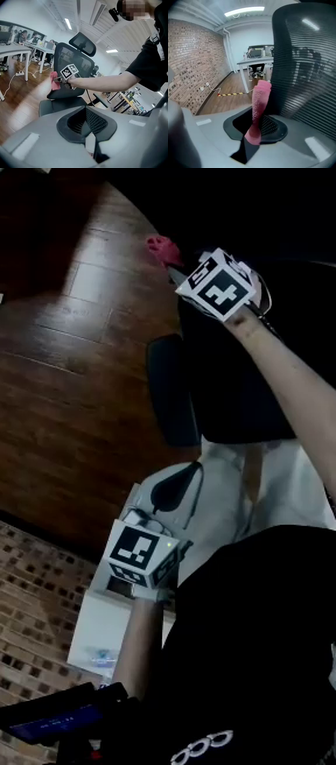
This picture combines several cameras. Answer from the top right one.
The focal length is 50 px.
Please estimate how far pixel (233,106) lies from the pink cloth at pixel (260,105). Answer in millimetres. 1084
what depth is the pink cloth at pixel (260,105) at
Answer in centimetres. 7.6
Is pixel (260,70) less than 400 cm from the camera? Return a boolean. true
